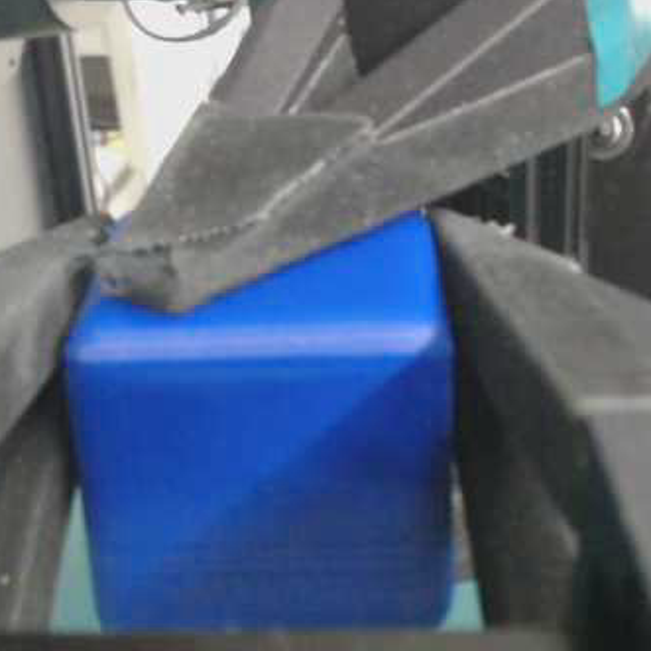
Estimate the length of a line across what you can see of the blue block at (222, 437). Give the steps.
Physical size ~ 3.7 cm
Opposite edges: (75, 451), (453, 417)
Apparent size = sqrt((453 - 75)**2 + (451 - 417)**2) = 380 px
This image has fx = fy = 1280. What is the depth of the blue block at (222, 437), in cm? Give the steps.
Distance = focal length * physical size / apparent size = 1280 * 3.7 / 380 = 12.5 cm
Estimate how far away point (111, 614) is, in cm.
12.9
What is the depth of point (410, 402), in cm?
12.2
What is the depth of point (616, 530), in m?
0.087
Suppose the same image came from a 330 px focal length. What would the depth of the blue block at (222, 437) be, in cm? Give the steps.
Distance = focal length * physical size / apparent size = 330 * 3.7 / 380 = 3.2 cm
